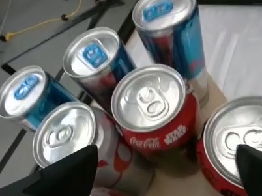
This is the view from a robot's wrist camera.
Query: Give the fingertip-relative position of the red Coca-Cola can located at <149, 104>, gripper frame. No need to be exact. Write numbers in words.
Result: one centimetre to the left; two centimetres up; three centimetres forward
